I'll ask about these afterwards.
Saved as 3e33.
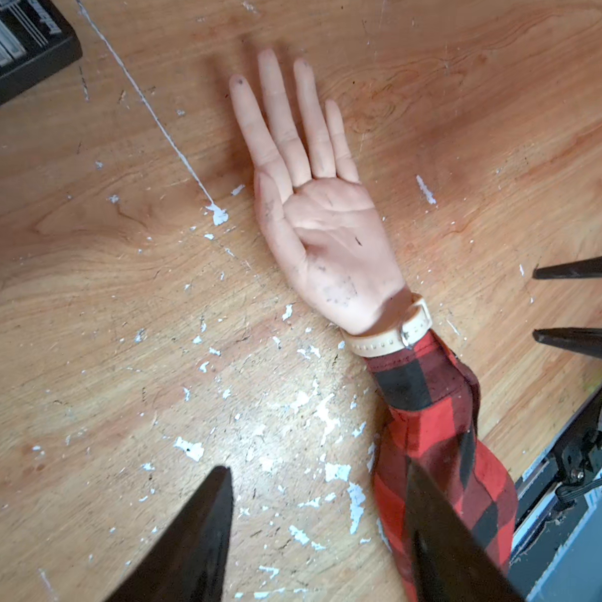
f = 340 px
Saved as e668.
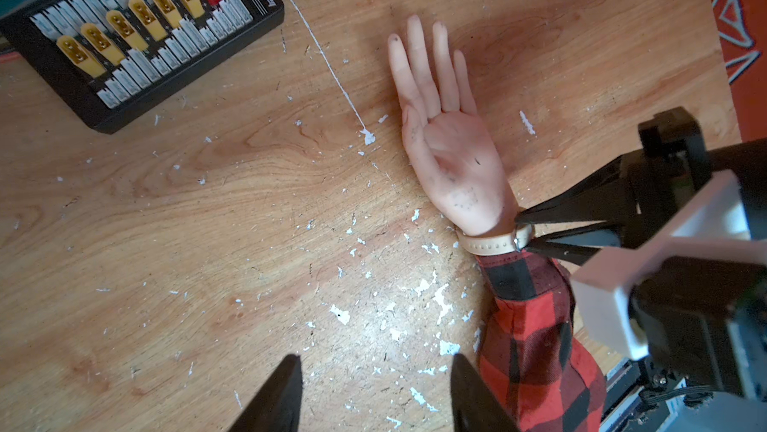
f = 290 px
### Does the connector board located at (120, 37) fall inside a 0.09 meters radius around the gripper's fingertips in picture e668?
no

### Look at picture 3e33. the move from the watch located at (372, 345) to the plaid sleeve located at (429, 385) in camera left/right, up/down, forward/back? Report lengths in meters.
right: 0.038 meters, down: 0.025 meters, forward: 0.002 meters

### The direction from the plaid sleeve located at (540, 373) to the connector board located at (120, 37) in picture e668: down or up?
up

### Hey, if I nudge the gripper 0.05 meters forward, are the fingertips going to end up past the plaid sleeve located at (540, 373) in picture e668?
no

